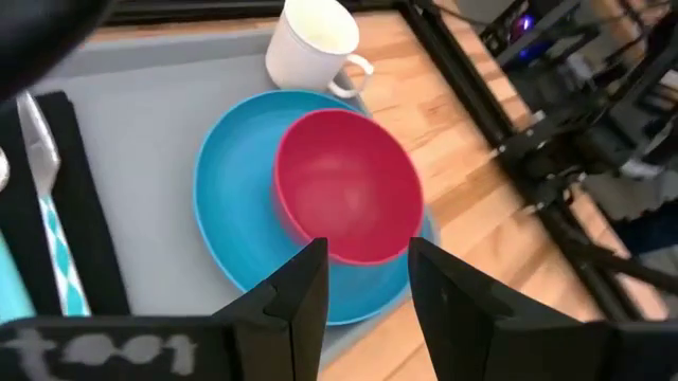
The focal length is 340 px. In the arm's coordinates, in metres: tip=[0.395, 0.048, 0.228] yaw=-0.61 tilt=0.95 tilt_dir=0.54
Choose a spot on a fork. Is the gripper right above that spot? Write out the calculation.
Fork: at (34, 126)
Going straight down, the gripper lands at: (221, 328)
Offset right in the picture: about -0.172 m
Offset up in the picture: about 0.143 m
Picture right, in the arm's axes = (cos(yaw), sin(yaw)) = (cos(-0.61), sin(-0.61)) = (0.820, -0.573)
Picture up, in the arm's axes = (-sin(yaw), cos(yaw)) = (0.573, 0.820)
Move = offset right * picture right + offset up * picture up = -0.172 * (0.820, -0.573) + 0.143 * (0.573, 0.820) = (-0.059, 0.216) m
Goal = tip + move = (0.395, 0.048) + (-0.059, 0.216) = (0.336, 0.264) m
Distance to move = sqrt((-0.059)^2 + 0.216^2) = 0.224 m
Lined up (within 0.02 m)? 0.224 >= 0.02, so no
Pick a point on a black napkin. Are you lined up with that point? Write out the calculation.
Black napkin: at (99, 238)
Going straight down, the gripper lands at: (221, 328)
Offset right in the picture: about -0.104 m
Offset up in the picture: about 0.060 m
Picture right, in the arm's axes = (cos(yaw), sin(yaw)) = (cos(-0.61), sin(-0.61)) = (0.820, -0.573)
Picture up, in the arm's axes = (-sin(yaw), cos(yaw)) = (0.573, 0.820)
Move = offset right * picture right + offset up * picture up = -0.104 * (0.820, -0.573) + 0.060 * (0.573, 0.820) = (-0.051, 0.109) m
Goal = tip + move = (0.395, 0.048) + (-0.051, 0.109) = (0.344, 0.157) m
Distance to move = sqrt((-0.051)^2 + 0.109^2) = 0.120 m
Lined up (within 0.02 m)? 0.120 >= 0.02, so no
